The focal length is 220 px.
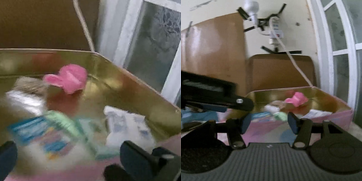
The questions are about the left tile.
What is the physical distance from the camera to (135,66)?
0.617 m

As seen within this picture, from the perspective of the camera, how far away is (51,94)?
420 mm

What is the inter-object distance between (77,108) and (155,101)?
0.465 feet

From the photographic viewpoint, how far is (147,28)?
571 millimetres

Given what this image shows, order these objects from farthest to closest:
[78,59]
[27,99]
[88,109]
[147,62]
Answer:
[147,62] > [78,59] > [88,109] > [27,99]

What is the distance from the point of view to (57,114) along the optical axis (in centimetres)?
34.3

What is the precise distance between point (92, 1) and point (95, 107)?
267mm

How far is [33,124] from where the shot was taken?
27.6 centimetres

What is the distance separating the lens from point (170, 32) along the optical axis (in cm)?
51.8

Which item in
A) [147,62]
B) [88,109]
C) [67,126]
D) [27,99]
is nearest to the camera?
[67,126]

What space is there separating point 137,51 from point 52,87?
0.920ft

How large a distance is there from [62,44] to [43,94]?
18.0 centimetres

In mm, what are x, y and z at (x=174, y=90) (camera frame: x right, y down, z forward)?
(190, 0, 481)

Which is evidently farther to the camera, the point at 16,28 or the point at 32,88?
the point at 16,28

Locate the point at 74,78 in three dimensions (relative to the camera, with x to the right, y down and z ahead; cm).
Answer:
(-3.1, -2.3, 43.4)

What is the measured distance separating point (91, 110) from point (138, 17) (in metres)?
0.324

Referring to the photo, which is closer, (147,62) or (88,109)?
(88,109)

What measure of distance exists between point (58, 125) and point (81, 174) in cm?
11.8

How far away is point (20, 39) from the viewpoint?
442 millimetres

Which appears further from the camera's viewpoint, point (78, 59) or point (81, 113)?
point (78, 59)

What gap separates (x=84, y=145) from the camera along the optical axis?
0.284 meters

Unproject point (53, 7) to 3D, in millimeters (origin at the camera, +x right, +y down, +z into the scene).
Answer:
(-77, -180, 456)

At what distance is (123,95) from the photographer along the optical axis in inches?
18.22
